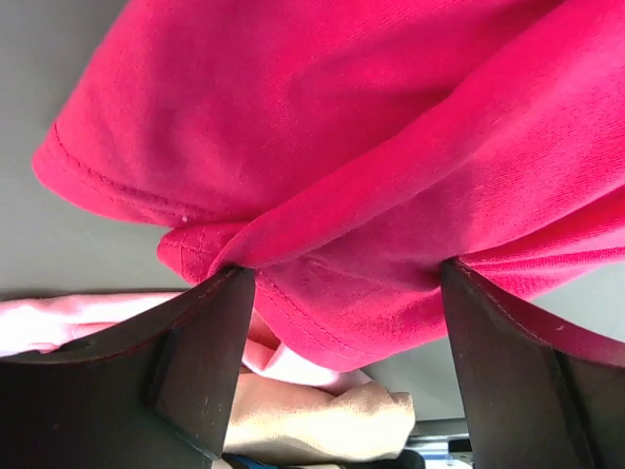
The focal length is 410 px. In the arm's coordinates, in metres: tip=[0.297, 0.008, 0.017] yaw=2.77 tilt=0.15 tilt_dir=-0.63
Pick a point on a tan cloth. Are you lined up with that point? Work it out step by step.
Tan cloth: at (285, 424)
Going straight down, the gripper lands at: (345, 269)
Gap right in the image ≈ -0.024 m
Gap up in the image ≈ -0.075 m
Image right, in the arm's axes = (cos(yaw), sin(yaw)) = (cos(2.77), sin(2.77)) = (-0.932, 0.363)
Image up, in the arm's axes = (-sin(yaw), cos(yaw)) = (-0.363, -0.932)
Move = gap right × image right + gap up × image up = -0.024 × (-0.932, 0.363) + (-0.075) × (-0.363, -0.932) = (0.050, 0.061) m
Goal = tip + move = (0.297, 0.008) + (0.050, 0.061) = (0.347, 0.069) m
Distance to move = √(0.050² + 0.061²) = 0.079 m
Lined up (within 0.02 m)? 0.079 ≥ 0.02, so no
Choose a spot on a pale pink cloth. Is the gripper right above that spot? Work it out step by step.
Pale pink cloth: at (34, 324)
Going straight down, the gripper lands at: (345, 269)
Gap right in the image ≈ -0.167 m
Gap up in the image ≈ -0.070 m
Image right, in the arm's axes = (cos(yaw), sin(yaw)) = (cos(2.77), sin(2.77)) = (-0.932, 0.363)
Image up, in the arm's axes = (-sin(yaw), cos(yaw)) = (-0.363, -0.932)
Move = gap right × image right + gap up × image up = -0.167 × (-0.932, 0.363) + (-0.070) × (-0.363, -0.932) = (0.181, 0.005) m
Goal = tip + move = (0.297, 0.008) + (0.181, 0.005) = (0.478, 0.013) m
Distance to move = √(0.181² + 0.005²) = 0.181 m
Lined up (within 0.02 m)? 0.181 ≥ 0.02, so no
